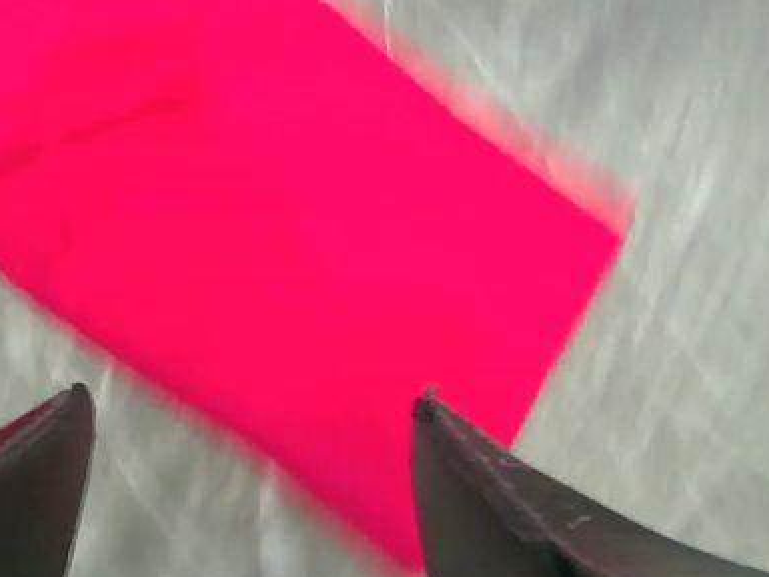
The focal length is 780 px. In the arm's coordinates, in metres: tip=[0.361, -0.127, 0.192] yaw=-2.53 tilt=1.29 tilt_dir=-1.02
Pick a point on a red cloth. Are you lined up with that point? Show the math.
Red cloth: at (24, 20)
Spot straight below the gripper: (172, 537)
Offset right in the image ≈ -0.088 m
Offset up in the image ≈ 0.230 m
Image right, in the arm's axes = (cos(yaw), sin(yaw)) = (cos(-2.53), sin(-2.53)) = (-0.819, -0.574)
Image up, in the arm's axes = (-sin(yaw), cos(yaw)) = (0.574, -0.819)
Move = offset right · image right + offset up · image up = -0.088 · (-0.819, -0.574) + 0.230 · (0.574, -0.819) = (0.204, -0.138) m
Target = tip + move = (0.361, -0.127) + (0.204, -0.138) = (0.565, -0.265) m
Distance to move = √(0.204² + (-0.138)²) = 0.246 m
Lined up (within 0.02 m)? 0.246 ≥ 0.02, so no
